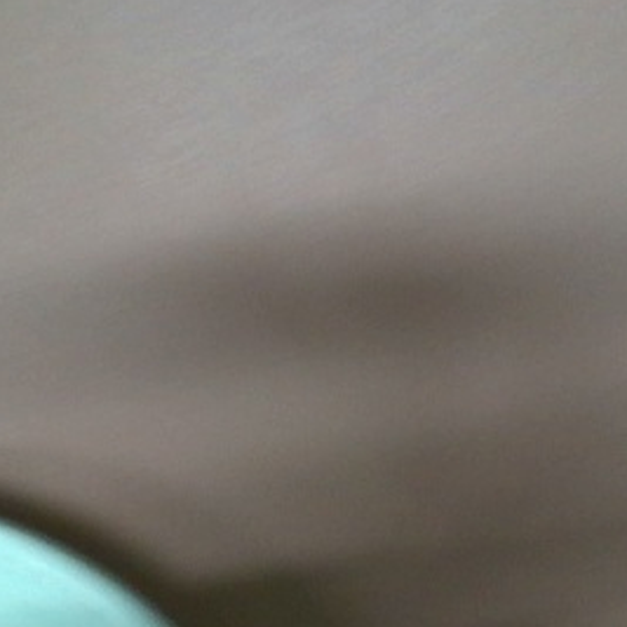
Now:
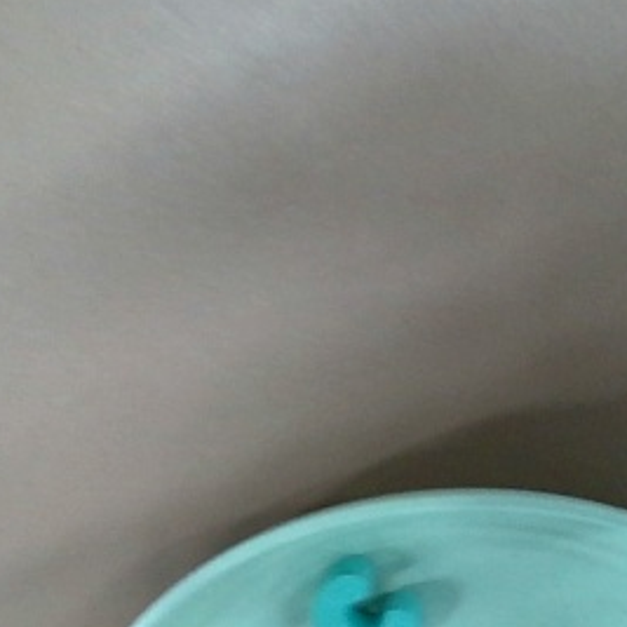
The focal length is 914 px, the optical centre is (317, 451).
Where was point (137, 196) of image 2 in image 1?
out of view
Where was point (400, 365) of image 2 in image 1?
out of view
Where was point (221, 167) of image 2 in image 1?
out of view
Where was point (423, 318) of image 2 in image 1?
out of view
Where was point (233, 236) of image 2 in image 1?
out of view
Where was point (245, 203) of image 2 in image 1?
out of view
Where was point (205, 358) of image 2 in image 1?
out of view
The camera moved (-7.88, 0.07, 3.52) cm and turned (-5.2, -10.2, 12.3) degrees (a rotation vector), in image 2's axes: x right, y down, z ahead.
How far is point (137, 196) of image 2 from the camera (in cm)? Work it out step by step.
Same point in image 1: out of view, so can't triangulate
Depth by eye ≈ 18.6 cm
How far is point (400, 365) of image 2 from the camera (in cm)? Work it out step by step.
Same point in image 1: out of view, so can't triangulate
Depth by eye ≈ 19.4 cm
